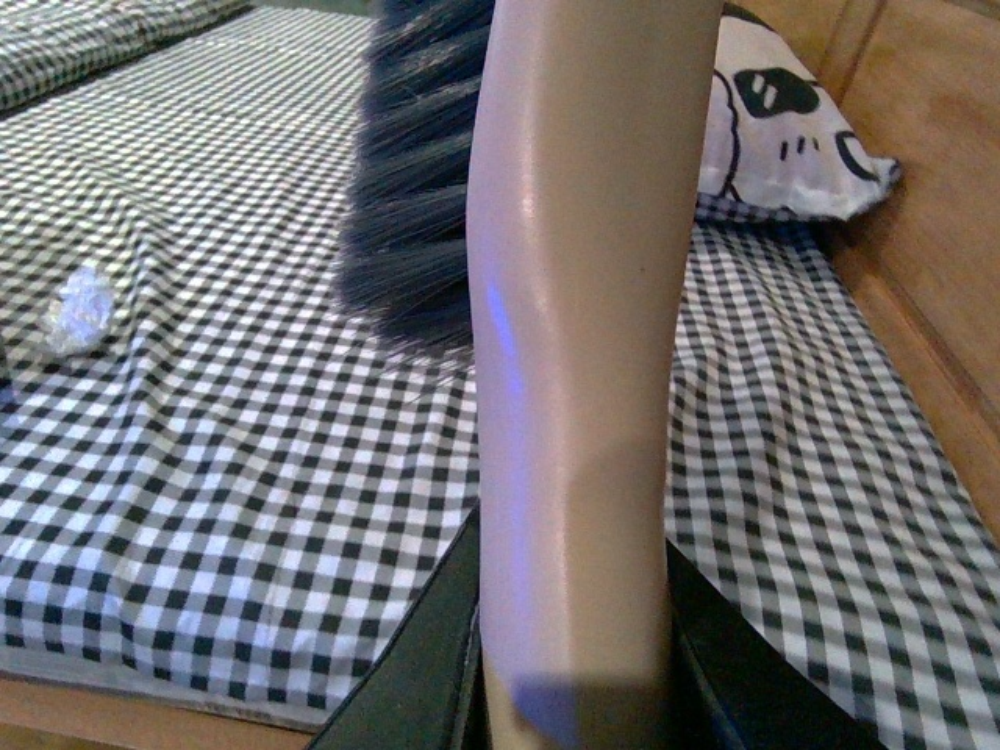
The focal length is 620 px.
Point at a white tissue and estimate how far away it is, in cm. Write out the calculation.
Location: (78, 319)
Edge pixels: (51, 354), (107, 279)
Size in pixels = sqrt((107 - 51)^2 + (354 - 279)^2) = 94 px
Real size ≈ 6.8 cm
Depth = focal length * real size / size in pixels = 620 * 6.8 / 94 = 44.9 cm
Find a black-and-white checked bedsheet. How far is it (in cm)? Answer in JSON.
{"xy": [235, 492], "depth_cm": 37.6}
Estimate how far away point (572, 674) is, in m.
0.067
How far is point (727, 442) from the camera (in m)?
0.458
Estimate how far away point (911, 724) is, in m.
0.310
